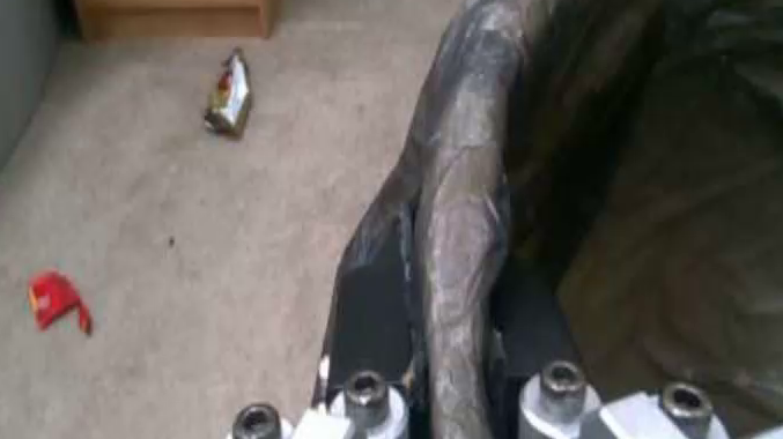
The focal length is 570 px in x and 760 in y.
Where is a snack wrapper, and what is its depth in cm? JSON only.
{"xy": [229, 96], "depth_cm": 103.6}
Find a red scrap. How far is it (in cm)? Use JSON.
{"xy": [58, 300], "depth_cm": 74.6}
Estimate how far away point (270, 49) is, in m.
1.21
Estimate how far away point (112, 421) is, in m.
0.65
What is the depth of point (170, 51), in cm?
119.1
